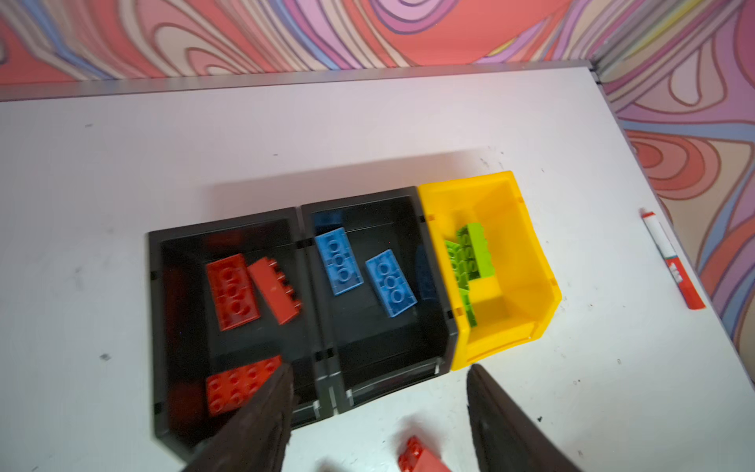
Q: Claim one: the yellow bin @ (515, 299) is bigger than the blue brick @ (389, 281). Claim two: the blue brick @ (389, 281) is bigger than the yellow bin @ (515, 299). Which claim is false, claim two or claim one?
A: Claim two.
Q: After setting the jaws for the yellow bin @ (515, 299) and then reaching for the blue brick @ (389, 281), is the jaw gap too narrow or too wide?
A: Too wide.
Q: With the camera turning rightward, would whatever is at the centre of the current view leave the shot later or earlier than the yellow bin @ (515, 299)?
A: Earlier.
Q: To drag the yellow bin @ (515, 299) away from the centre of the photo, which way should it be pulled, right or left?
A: Right.
